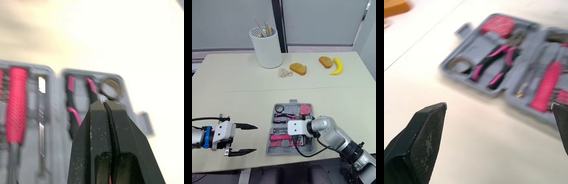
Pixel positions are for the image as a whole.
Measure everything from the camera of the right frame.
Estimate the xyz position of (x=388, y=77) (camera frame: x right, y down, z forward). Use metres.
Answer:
(-0.169, -0.029, 0.306)

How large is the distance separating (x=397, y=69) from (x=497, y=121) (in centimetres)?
23.0

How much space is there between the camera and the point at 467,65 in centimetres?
26.9

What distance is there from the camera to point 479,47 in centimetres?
30.2

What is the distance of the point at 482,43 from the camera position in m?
0.307

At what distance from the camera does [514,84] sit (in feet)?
0.728

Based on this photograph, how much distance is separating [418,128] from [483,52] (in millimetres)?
233

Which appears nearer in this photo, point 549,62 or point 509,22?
point 549,62

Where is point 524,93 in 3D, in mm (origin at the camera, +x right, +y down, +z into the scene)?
(72, 3, 222)

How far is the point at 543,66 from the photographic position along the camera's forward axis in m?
0.245

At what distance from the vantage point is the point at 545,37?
0.281 meters

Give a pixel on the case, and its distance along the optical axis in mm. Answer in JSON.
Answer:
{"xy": [525, 69], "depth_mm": 238}

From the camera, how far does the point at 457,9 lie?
423mm

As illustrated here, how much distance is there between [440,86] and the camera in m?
0.268

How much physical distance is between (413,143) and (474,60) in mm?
226

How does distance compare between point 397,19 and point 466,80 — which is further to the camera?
point 397,19

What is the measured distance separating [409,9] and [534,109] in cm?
44.8

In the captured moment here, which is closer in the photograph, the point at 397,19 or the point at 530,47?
the point at 530,47
